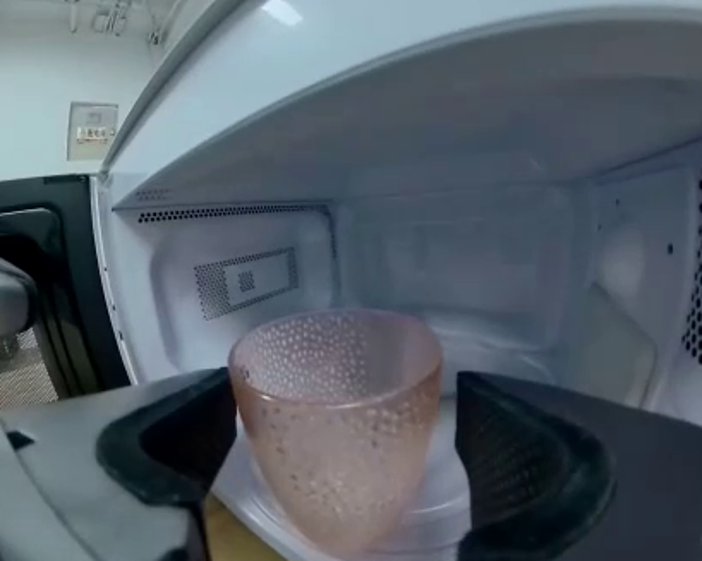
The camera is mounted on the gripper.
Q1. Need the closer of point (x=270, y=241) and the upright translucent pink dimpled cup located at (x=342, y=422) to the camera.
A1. The upright translucent pink dimpled cup located at (x=342, y=422) is in front.

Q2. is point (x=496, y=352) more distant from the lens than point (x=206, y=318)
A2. Yes.

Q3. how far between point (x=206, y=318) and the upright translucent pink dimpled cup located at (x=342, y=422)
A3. Roughly 214 millimetres.

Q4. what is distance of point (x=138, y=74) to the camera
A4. About 1515 millimetres from the camera.

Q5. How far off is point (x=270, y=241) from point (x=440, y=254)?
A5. I'd say 198 millimetres.

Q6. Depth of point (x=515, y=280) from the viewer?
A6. Its depth is about 255 millimetres.

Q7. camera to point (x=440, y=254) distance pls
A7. 297 millimetres, roughly.

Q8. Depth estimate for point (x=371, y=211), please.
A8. It's 323 millimetres away.

